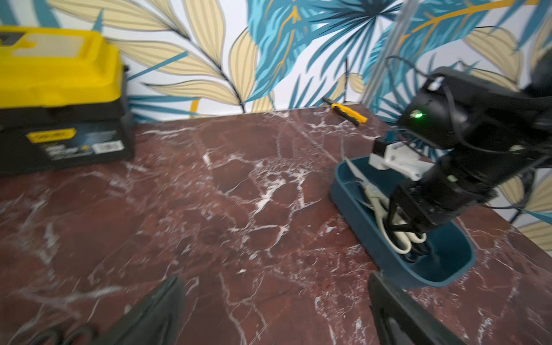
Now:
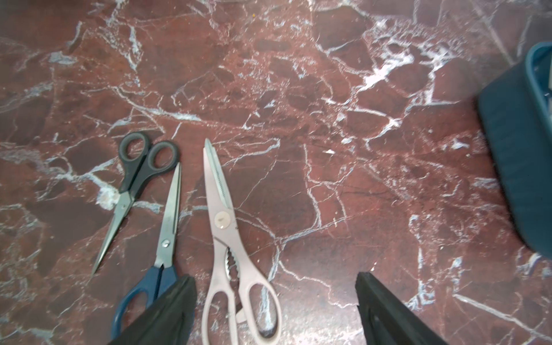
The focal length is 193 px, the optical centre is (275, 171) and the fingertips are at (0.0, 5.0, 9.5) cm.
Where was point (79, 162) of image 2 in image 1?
out of view
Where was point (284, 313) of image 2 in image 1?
out of view
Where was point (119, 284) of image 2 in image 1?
out of view
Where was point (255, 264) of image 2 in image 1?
out of view
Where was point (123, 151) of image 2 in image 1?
out of view
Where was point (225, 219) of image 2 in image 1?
out of view
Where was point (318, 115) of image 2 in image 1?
[228, 244]
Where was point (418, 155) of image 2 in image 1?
[307, 247]
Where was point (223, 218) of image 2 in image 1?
out of view
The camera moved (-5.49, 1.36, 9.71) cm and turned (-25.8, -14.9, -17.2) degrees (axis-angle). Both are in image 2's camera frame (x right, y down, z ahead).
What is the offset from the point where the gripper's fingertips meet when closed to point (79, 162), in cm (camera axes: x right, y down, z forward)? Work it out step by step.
Match in image 1: out of view, so can't triangulate
Depth ≈ 20.8 cm
Right of the camera = (x − centre x) × depth / focal length = (79 − 275) × 20.8 / 193 = -21.1 cm
Down from the camera = (y − centre y) × depth / focal length = (162 − 171) × 20.8 / 193 = -1.0 cm
From the fingertips = (right, down, depth) − fingertips = (-21.1, -1.0, 20.8) − (0.0, 5.0, 9.5) = (-21.1, -6.0, 11.3) cm
Would the fingertips close on that exact spot? no
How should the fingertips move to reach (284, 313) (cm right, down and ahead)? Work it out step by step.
Match in image 1: out of view, so can't triangulate
Depth ≈ 19.1 cm
Right of the camera ≈ 0.9 cm
Down from the camera ≈ 13.1 cm
From the fingertips = (right, down, depth) − fingertips = (0.9, 13.1, 19.1) − (0.0, 5.0, 9.5) = (0.9, 8.1, 9.6) cm
Would the fingertips close on that exact spot? no
